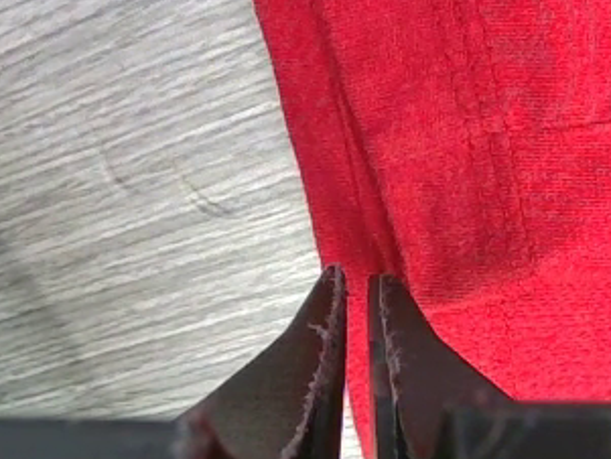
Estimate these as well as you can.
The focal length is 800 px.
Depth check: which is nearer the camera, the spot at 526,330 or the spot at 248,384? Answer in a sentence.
It looks like the spot at 248,384 is nearer.

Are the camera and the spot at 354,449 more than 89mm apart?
Yes.

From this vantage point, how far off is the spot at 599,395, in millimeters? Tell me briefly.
163mm, roughly.

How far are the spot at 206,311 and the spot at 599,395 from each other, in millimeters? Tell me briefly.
Estimated: 85mm.

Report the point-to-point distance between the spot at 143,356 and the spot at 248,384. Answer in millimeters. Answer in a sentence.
It's about 98mm.

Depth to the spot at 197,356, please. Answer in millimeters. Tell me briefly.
182mm, roughly.

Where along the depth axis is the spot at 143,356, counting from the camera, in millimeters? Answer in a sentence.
The spot at 143,356 sits about 186mm away.

